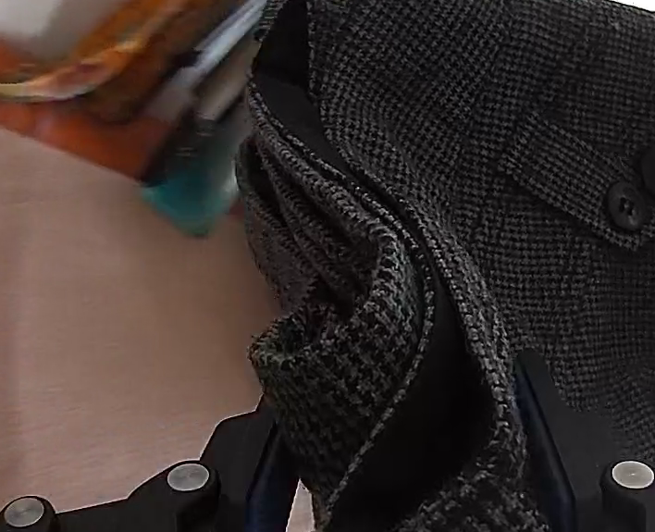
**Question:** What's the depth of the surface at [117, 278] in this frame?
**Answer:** 29.8 centimetres.

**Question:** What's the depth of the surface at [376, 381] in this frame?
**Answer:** 8.3 centimetres.

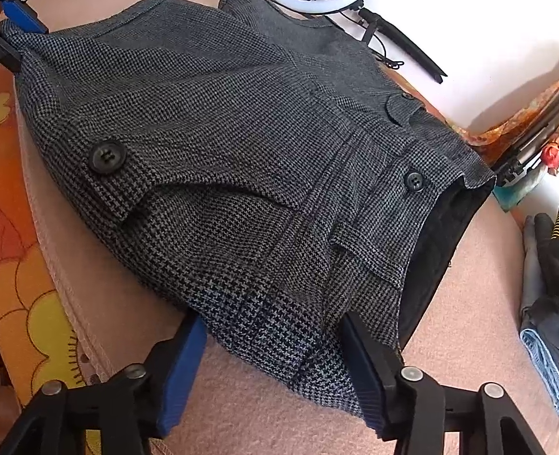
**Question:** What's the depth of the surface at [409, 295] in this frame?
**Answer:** 16.7 centimetres.

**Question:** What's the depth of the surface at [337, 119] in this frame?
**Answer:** 22.2 centimetres.

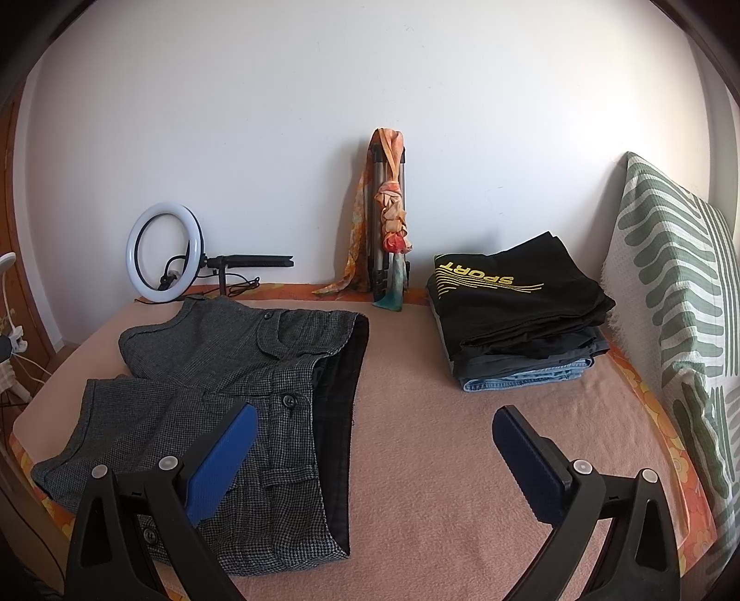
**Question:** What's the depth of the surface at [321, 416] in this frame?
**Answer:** 29.4 centimetres.

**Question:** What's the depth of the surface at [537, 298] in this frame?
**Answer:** 35.0 centimetres.

